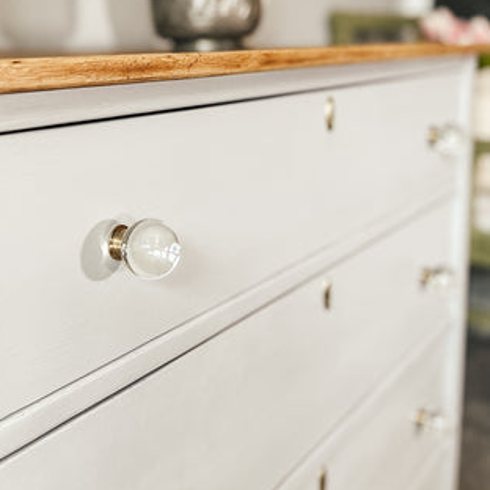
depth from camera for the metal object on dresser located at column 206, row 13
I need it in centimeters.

Approx. 125.7cm

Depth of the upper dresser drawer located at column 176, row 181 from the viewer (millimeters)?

Approx. 997mm

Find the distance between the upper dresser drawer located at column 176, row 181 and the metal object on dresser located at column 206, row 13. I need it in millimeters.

Approx. 324mm

